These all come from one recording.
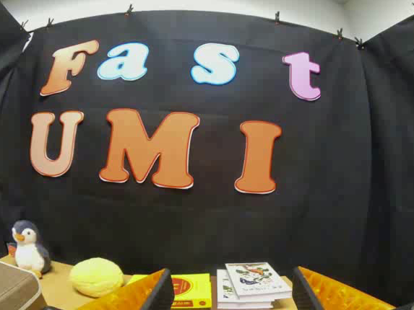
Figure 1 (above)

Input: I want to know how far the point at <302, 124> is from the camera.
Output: From where the picture was taken, the point at <302, 124> is about 89.3 cm away.
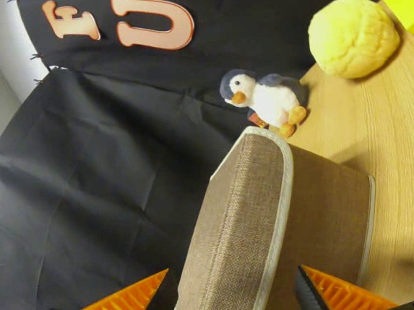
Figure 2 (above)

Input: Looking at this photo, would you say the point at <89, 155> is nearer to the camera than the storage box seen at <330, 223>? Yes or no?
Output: No.
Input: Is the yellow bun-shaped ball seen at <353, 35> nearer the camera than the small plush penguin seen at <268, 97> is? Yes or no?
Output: Yes.
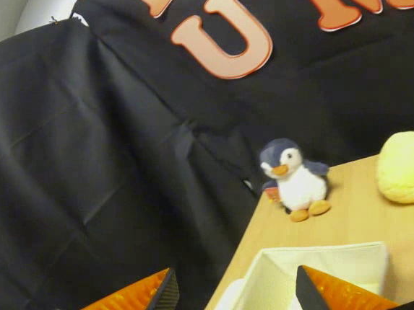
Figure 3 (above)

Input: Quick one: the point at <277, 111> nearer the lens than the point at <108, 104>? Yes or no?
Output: Yes.
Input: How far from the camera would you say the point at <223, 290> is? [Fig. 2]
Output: Measured from the camera, the point at <223, 290> is 15.1 cm away.
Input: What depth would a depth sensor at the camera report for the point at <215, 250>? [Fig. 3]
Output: The depth at the point at <215, 250> is 91.1 cm.
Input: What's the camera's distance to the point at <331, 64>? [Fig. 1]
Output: Judging by eye, the point at <331, 64> is 94.6 cm from the camera.
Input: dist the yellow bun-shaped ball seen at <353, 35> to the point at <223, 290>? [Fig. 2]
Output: The actual distance between the yellow bun-shaped ball seen at <353, 35> and the point at <223, 290> is close to 36.8 cm.
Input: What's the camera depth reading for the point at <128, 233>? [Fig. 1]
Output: The point at <128, 233> sits 81.6 cm from the camera.
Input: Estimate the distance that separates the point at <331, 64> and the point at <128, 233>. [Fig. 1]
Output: distance from the point at <331, 64> to the point at <128, 233> is roughly 122.6 cm
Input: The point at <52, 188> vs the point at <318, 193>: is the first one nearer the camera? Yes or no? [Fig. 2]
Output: No.
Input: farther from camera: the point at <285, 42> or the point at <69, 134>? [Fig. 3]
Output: Looking at the point at <285, 42> and the point at <69, 134>, the one further back is the point at <69, 134>.
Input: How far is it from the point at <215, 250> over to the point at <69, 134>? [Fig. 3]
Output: Measured point to point, the point at <215, 250> and the point at <69, 134> are 77.4 cm apart.
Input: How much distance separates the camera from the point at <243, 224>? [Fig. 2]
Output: Relative to the camera, the point at <243, 224> sits at a depth of 17.5 cm.
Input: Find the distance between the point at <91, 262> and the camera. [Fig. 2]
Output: The point at <91, 262> is at a depth of 74.7 cm.
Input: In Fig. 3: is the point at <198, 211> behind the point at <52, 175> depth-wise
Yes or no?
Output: Yes.
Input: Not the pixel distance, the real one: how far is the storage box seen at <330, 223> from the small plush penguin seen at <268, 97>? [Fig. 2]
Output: The small plush penguin seen at <268, 97> lies at a distance from the storage box seen at <330, 223> of about 38.0 cm.
